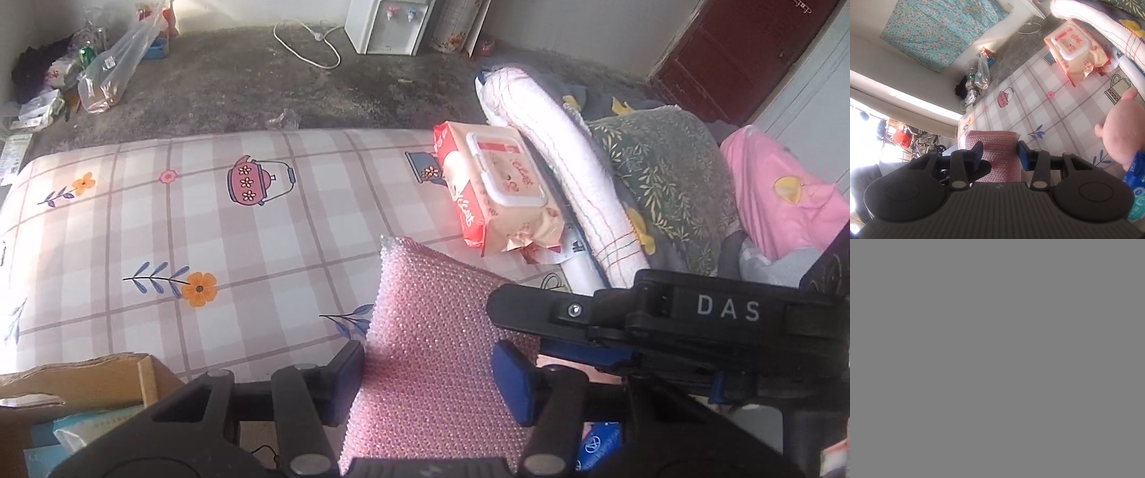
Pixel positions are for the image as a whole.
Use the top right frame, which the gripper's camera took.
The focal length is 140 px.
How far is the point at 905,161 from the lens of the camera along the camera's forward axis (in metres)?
2.555

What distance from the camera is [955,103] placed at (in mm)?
1964

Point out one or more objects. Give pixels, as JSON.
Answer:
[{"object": "pink plush toy", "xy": [1123, 125]}]

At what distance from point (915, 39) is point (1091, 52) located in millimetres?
2025

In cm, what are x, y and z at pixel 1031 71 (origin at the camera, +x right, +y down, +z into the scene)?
(10.2, -13.8, 43.2)

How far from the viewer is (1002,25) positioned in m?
1.536

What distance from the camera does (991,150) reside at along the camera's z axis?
13.0cm

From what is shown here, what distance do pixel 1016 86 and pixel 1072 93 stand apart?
0.206m

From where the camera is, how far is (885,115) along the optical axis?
1413 millimetres

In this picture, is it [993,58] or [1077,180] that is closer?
[1077,180]

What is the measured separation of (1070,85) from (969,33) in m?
1.657

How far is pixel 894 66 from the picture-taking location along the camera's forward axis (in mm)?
1442

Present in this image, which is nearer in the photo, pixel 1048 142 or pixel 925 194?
pixel 925 194

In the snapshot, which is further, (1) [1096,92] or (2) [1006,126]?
(2) [1006,126]

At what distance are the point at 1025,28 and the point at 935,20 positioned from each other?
44.53 inches

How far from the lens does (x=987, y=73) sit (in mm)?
1737

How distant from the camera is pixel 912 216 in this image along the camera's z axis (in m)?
0.033

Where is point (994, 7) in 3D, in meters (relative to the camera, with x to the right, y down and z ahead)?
(-0.065, -1.192, 1.209)
